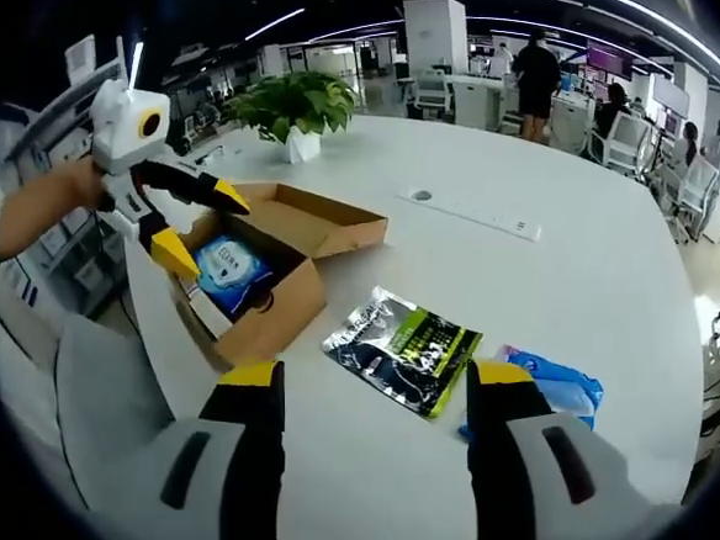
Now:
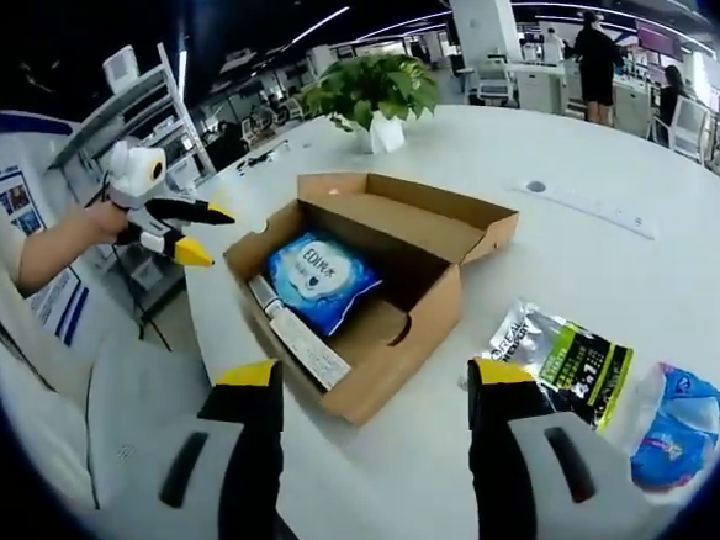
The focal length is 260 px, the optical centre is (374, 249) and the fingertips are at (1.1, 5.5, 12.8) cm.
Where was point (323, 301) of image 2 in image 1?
[230, 288]
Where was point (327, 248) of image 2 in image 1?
[235, 247]
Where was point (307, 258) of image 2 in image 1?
[221, 254]
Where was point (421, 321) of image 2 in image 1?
[280, 297]
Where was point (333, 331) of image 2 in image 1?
[234, 309]
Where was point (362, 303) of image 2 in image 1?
[256, 289]
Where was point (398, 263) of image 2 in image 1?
[283, 258]
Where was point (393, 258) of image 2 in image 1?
[280, 254]
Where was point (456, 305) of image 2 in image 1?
[318, 290]
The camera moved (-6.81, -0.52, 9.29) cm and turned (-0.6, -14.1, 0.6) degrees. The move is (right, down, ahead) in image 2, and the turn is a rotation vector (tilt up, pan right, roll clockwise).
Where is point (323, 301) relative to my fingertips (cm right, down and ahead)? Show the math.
Match in image 1: (230, 288)
Lens distortion: too large to triangulate
Depth by eye ~ 30.1 cm
Right of the camera ~ -6.0 cm
Down from the camera ~ 6.2 cm
From the fingertips = (right, down, depth) - fingertips = (-6.0, 6.2, 30.1) - (1.1, 5.5, 12.8) = (-7.1, 0.7, 17.3) cm
Would the fingertips close on that exact spot? no
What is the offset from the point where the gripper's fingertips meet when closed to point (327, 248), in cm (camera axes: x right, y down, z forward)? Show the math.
Match in image 1: (235, 247)
Lens distortion: too large to triangulate
Depth by eye ~ 36.3 cm
Right of the camera = (x - centre x) * depth / focal length = (327 - 374) * 36.3 / 260 = -6.6 cm
Down from the camera = (y - centre y) * depth / focal length = (248 - 249) * 36.3 / 260 = -0.1 cm
From the fingertips = (right, down, depth) - fingertips = (-6.6, -0.1, 36.3) - (1.1, 5.5, 12.8) = (-7.7, -5.6, 23.5) cm
Would the fingertips close on that exact spot? no
